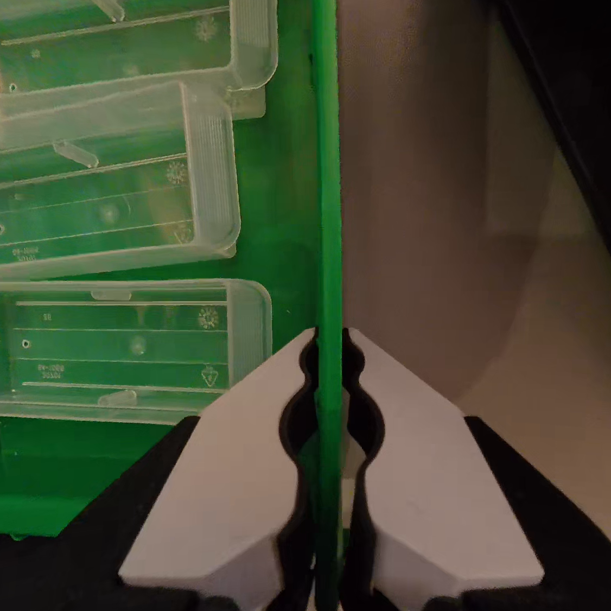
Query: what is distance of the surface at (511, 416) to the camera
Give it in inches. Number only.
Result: 6.9
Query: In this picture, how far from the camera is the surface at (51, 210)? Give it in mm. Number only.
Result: 210
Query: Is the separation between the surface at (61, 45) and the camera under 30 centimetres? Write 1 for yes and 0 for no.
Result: 1
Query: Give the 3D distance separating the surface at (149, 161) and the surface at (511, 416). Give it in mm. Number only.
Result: 186
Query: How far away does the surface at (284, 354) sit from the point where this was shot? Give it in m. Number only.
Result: 0.115
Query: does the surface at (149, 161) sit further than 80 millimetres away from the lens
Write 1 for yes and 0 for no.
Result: 1
